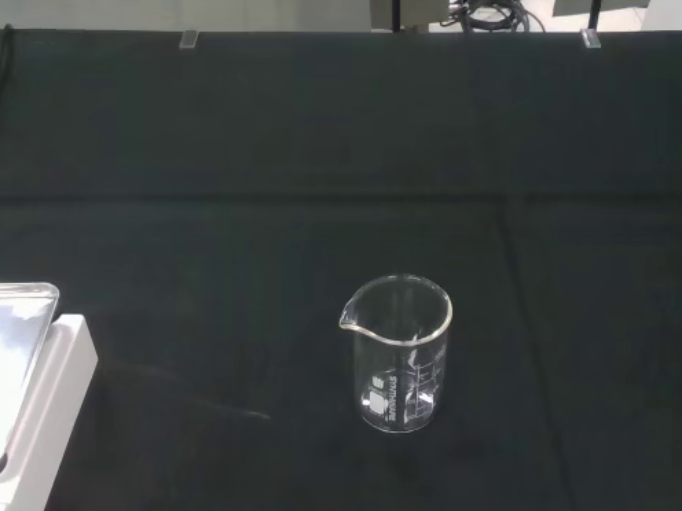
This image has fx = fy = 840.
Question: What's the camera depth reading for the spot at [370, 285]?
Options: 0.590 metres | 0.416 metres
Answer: 0.590 metres

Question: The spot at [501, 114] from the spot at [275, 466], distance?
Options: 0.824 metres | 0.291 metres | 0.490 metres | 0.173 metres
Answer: 0.490 metres

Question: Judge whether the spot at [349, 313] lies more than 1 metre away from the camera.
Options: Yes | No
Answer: No

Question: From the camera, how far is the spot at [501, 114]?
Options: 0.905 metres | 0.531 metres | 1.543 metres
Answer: 0.905 metres

